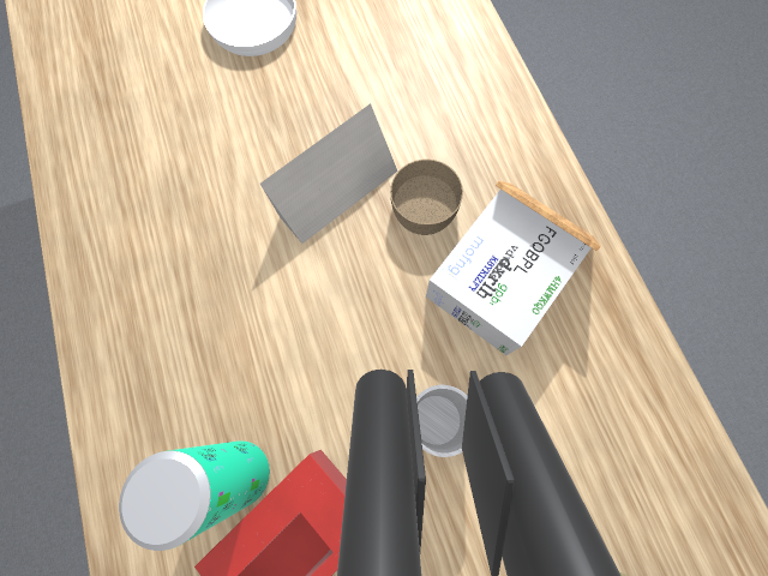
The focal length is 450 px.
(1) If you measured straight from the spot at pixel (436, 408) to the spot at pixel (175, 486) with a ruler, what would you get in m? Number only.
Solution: 0.21
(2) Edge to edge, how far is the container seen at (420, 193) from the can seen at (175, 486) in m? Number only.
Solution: 0.24
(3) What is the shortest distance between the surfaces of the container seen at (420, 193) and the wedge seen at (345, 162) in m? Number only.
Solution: 0.02
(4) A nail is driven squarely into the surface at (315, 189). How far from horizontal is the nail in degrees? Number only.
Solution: 29
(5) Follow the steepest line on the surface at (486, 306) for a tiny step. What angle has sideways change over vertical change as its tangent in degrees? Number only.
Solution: 90
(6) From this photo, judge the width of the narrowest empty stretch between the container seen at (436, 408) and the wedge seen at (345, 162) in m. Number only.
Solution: 0.18
